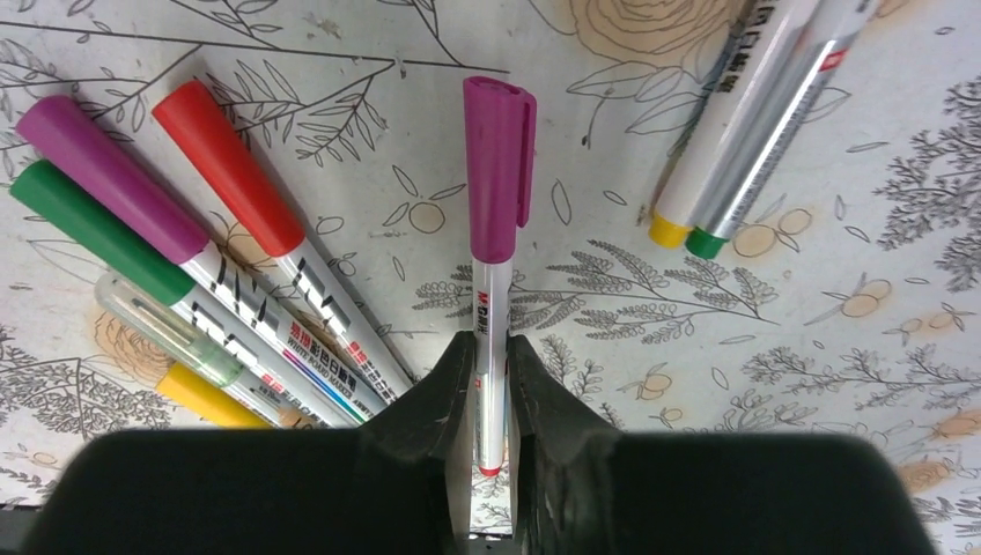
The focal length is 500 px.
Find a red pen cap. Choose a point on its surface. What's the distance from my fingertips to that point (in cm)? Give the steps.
Where the fingertips would meet: pixel (492, 344), depth ≈ 14.9 cm
Red pen cap: pixel (189, 115), depth ≈ 10.3 cm
Forward = object depth − fingertip depth = 10.3 − 14.9 = -4.6 cm
Right of the fingertips ≈ -6.3 cm
Down from the fingertips ≈ -5.3 cm
Distance = √(forward² + right² + down²) = √((-4.6)² + (-6.3)² + (-5.3)²) = 9.4 cm
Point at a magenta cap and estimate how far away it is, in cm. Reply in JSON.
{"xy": [499, 104], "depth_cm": 9.2}
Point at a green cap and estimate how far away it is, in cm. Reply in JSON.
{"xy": [49, 193], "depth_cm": 11.2}
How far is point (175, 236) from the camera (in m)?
0.120
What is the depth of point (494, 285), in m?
0.121
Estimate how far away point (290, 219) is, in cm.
12.3
